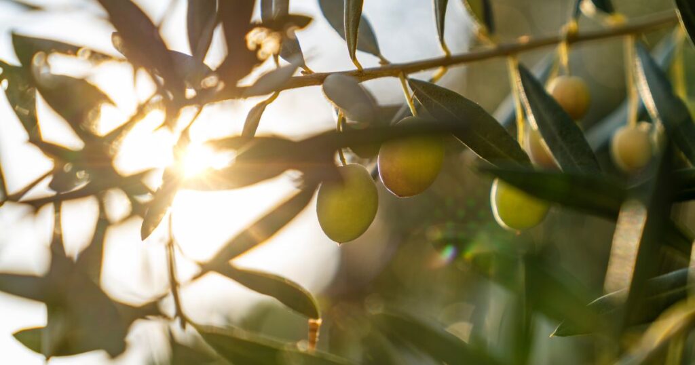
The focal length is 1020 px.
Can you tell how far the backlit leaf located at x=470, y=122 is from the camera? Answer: The depth is 28.5 cm.
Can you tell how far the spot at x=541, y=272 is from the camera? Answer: The depth is 25.3 cm.
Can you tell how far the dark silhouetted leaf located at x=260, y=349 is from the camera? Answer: The depth is 25.9 cm.
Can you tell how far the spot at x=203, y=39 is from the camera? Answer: The depth is 27.5 cm.
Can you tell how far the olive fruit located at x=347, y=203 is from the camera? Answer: The depth is 29.7 cm.
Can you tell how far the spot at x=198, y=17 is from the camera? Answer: The depth is 27.6 cm.
